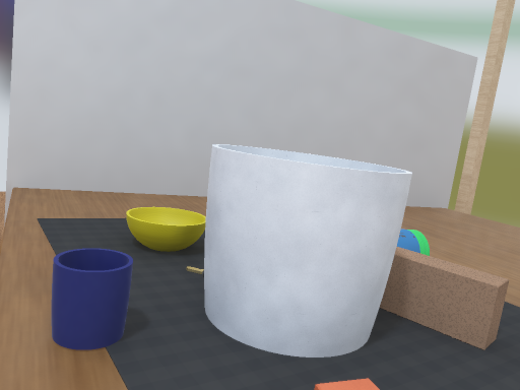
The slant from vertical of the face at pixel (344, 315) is 6°.
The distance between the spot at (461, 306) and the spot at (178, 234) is 29cm.
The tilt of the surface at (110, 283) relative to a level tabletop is 89°.
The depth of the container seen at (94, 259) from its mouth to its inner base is 5cm.
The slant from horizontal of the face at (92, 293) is 89°.
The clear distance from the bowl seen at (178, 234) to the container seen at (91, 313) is 15cm.
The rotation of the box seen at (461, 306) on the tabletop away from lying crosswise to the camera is 43°.
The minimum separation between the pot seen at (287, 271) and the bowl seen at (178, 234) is 8cm.
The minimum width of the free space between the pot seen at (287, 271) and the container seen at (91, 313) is 6cm.
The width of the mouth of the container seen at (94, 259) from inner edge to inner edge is 4cm.
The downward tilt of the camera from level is 8°.
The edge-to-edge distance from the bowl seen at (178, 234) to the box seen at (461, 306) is 16cm.
